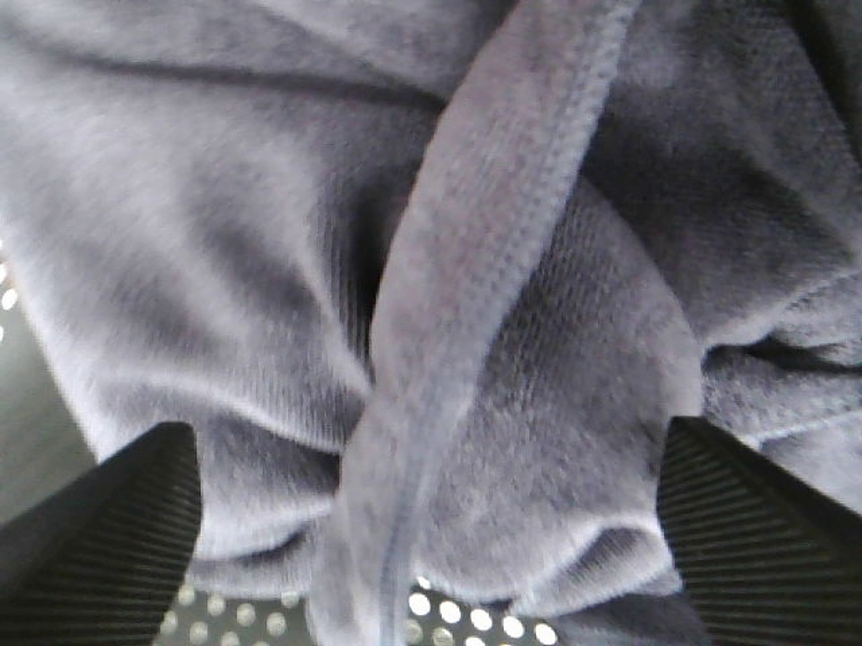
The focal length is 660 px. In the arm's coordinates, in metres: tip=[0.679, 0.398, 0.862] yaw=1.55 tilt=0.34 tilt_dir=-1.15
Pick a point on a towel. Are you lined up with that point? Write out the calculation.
Towel: at (566, 405)
Spot straight below the gripper: (428, 468)
Gap right in the picture ~ 0.022 m
Gap up in the picture ~ 0.000 m
Picture right, in the arm's axes = (cos(yaw), sin(yaw)) = (cos(1.55), sin(1.55)) = (0.021, 1.000)
Picture up, in the arm's axes = (-sin(yaw), cos(yaw)) = (-1.000, 0.021)
Move = gap right * picture right + gap up * picture up = 0.022 * (0.021, 1.000) + 0.000 * (-1.000, 0.021) = (0.000, 0.022) m
Goal = tip + move = (0.679, 0.398) + (0.000, 0.022) = (0.679, 0.420) m
Length of the move = sqrt(0.000**2 + 0.022**2) = 0.022 m
Lined up (within 0.02 m)? 0.022 >= 0.02, so no
